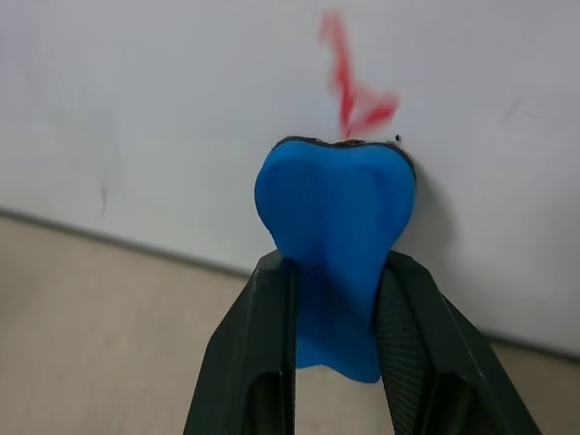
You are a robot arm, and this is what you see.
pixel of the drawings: <355, 96>
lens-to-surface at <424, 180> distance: 95 millimetres.
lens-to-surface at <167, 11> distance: 90 millimetres.
